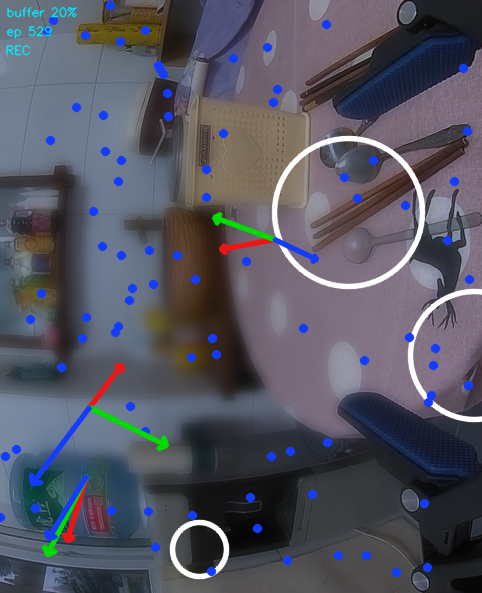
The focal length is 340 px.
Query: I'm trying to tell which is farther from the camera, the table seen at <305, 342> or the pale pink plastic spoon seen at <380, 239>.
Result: the table
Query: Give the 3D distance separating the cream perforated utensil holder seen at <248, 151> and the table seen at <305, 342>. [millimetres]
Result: 266 millimetres
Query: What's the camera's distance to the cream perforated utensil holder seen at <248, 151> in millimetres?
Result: 397 millimetres
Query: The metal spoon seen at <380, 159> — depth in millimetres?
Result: 280 millimetres
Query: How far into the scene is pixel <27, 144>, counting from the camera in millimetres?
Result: 1135 millimetres
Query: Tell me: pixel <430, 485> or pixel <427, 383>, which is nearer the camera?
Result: pixel <430, 485>
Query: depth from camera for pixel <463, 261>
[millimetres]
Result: 207 millimetres
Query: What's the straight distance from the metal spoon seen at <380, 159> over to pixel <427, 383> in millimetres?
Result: 205 millimetres
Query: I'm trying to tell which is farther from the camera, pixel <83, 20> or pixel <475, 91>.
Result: pixel <83, 20>
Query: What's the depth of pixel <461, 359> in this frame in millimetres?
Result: 211 millimetres
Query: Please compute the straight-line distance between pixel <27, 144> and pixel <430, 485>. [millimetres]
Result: 1585 millimetres
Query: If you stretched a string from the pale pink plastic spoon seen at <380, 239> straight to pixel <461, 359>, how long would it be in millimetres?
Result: 137 millimetres
